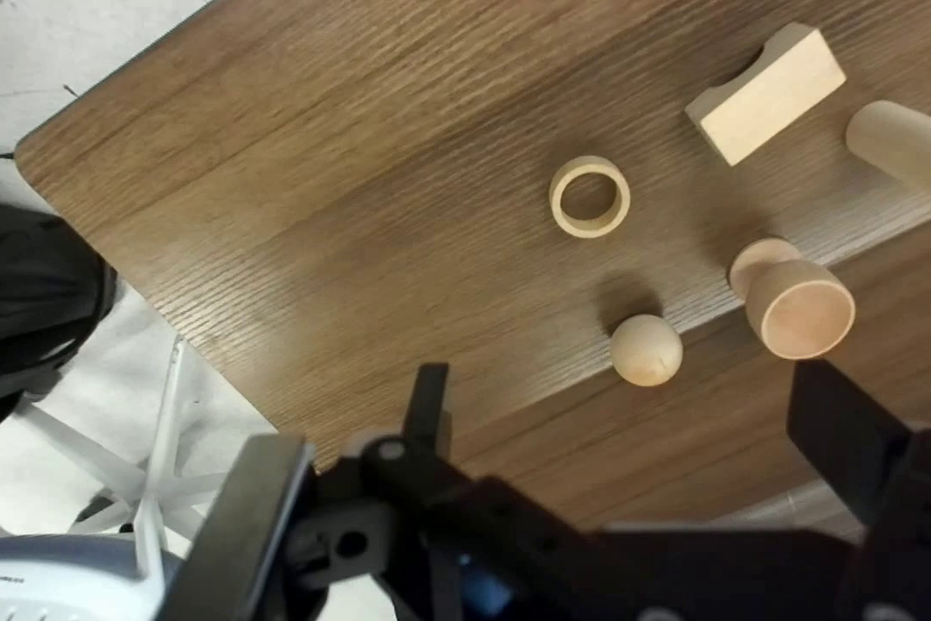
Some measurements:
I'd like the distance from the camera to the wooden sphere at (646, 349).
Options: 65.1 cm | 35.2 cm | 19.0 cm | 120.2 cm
35.2 cm
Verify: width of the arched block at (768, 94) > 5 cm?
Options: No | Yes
No
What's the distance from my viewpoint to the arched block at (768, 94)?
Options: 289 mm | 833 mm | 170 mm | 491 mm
289 mm
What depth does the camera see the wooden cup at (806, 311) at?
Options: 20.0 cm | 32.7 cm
32.7 cm
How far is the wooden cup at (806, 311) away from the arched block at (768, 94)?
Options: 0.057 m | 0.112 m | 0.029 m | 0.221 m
0.112 m
